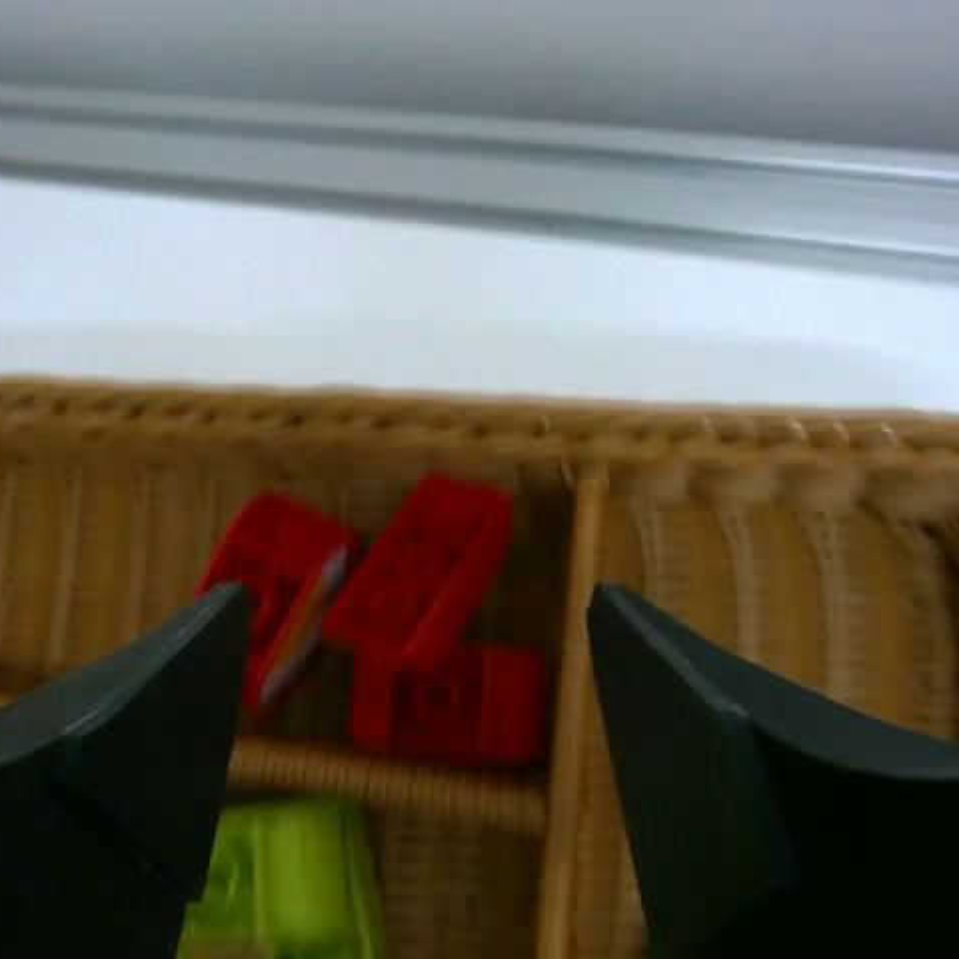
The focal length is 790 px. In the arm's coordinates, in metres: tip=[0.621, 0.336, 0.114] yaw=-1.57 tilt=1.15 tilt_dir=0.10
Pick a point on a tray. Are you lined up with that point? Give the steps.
Tray: pixel (378, 412)
Spot straight below the gripper: (487, 643)
Gap right in the image ≈ -0.024 m
Gap up in the image ≈ 0.063 m
Image right, in the arm's axes = (cos(yaw), sin(yaw)) = (cos(-1.57), sin(-1.57)) = (0.001, -1.000)
Image up, in the arm's axes = (-sin(yaw), cos(yaw)) = (1.000, 0.001)
Move = gap right · image right + gap up · image up = -0.024 · (0.001, -1.000) + 0.063 · (1.000, 0.001) = (0.063, 0.024) m
New position = tip + move = (0.621, 0.336) + (0.063, 0.024) = (0.684, 0.360) m
Distance to move = √(0.063² + 0.024²) = 0.067 m
Lined up (within 0.02 m)? 0.067 ≥ 0.02, so no
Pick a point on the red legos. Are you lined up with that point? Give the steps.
Red legos: pixel (418, 582)
Spot straight below the gripper: (487, 643)
Gap right in the image ≈ -0.018 m
Gap up in the image ≈ 0.018 m
Image right, in the arm's axes = (cos(yaw), sin(yaw)) = (cos(-1.57), sin(-1.57)) = (0.001, -1.000)
Image up, in the arm's axes = (-sin(yaw), cos(yaw)) = (1.000, 0.001)
Move = gap right · image right + gap up · image up = -0.018 · (0.001, -1.000) + 0.018 · (1.000, 0.001) = (0.018, 0.018) m
New position = tip + move = (0.621, 0.336) + (0.018, 0.018) = (0.639, 0.354) m
Distance to move = √(0.018² + 0.018²) = 0.025 m
Lined up (within 0.02 m)? 0.025 ≥ 0.02, so no
